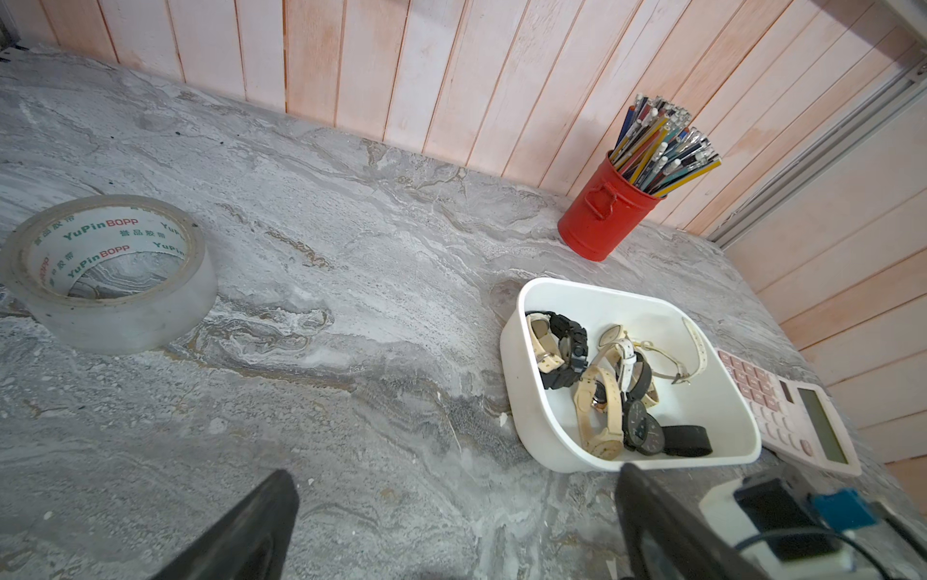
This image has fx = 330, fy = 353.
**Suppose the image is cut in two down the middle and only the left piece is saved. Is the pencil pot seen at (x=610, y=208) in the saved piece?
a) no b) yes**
a

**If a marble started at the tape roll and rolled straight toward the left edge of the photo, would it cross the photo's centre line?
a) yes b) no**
b

